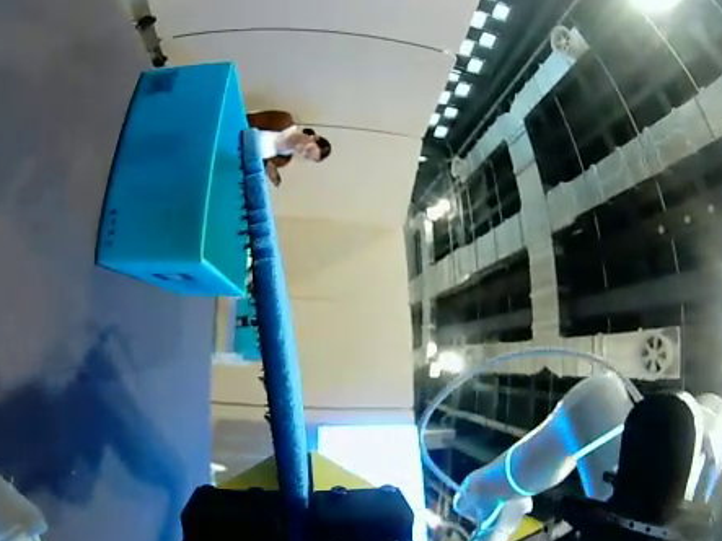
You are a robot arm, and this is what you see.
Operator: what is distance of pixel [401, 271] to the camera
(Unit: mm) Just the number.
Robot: 2775
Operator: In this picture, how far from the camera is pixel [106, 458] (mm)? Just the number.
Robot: 306
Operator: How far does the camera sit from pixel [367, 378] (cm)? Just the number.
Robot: 236.4
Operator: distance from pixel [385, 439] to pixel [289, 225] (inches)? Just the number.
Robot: 69.5
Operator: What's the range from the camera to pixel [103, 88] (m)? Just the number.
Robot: 0.286
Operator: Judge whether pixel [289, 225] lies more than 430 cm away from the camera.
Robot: no
